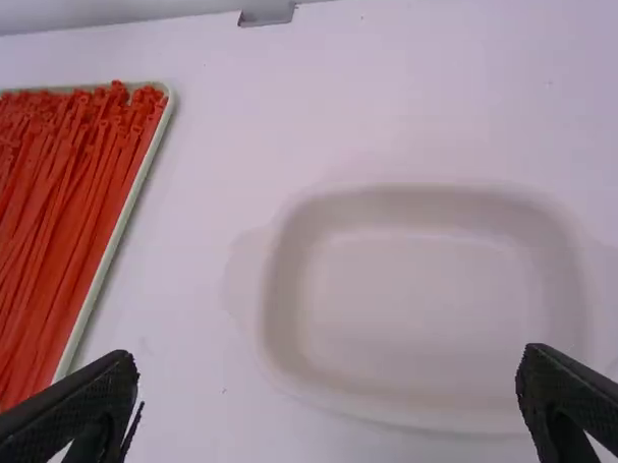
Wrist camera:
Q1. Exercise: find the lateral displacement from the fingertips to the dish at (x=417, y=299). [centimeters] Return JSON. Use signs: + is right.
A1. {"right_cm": 5.9}

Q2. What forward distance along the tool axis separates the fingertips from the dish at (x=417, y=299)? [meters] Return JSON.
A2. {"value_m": 0.145}

